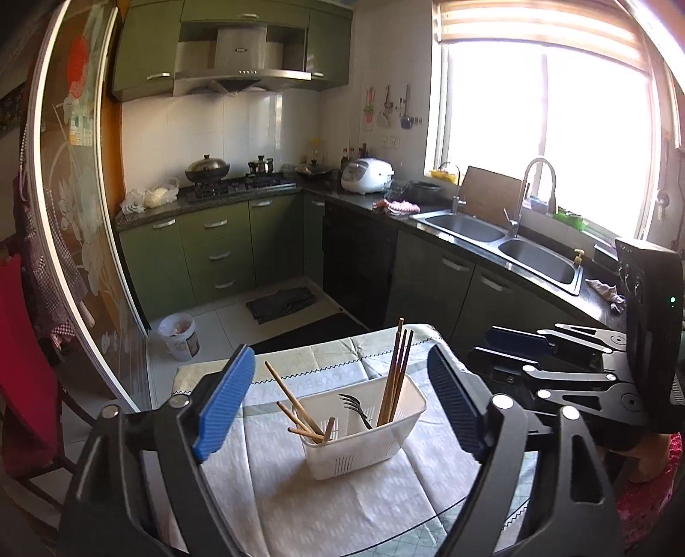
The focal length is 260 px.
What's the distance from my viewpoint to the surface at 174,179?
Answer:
Around 1502mm.
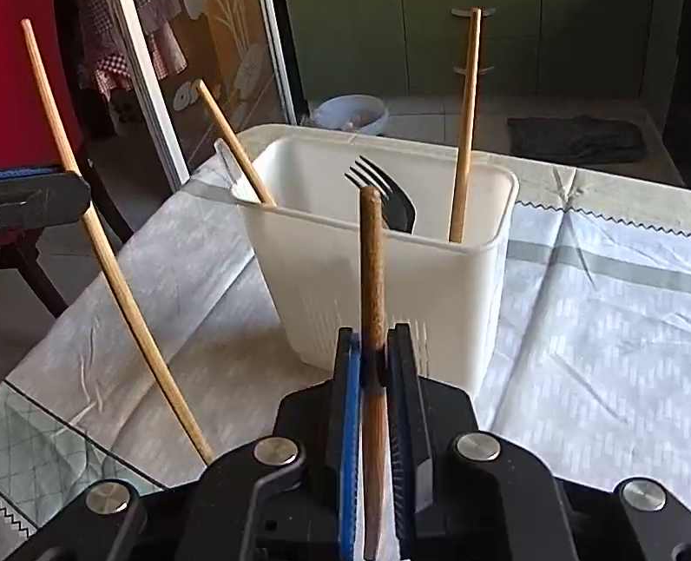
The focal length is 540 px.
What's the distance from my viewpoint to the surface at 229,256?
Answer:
Around 476mm.
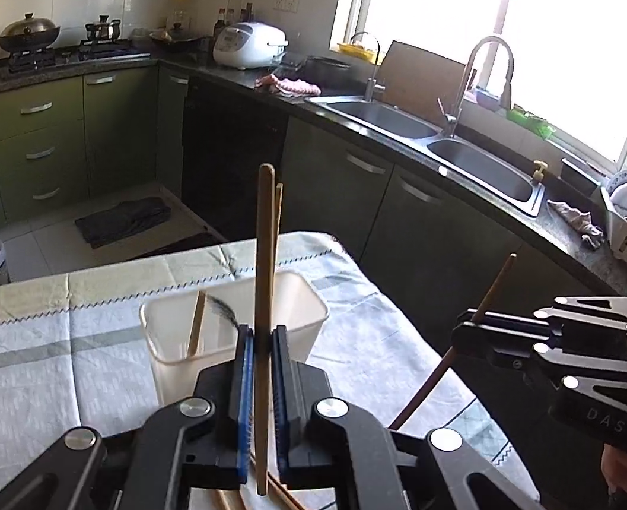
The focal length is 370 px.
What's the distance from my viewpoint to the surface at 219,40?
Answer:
Around 1385mm.
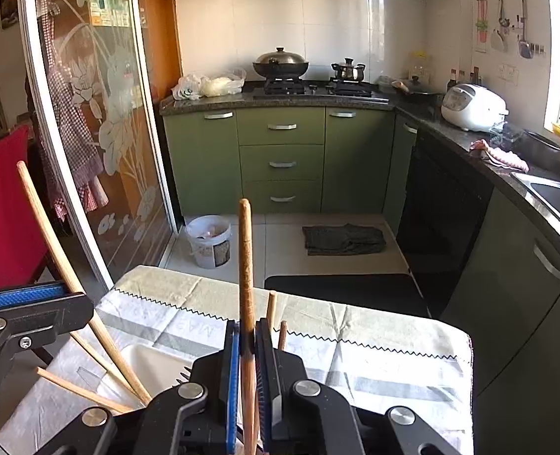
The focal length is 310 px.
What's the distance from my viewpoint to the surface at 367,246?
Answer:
Around 1714mm.
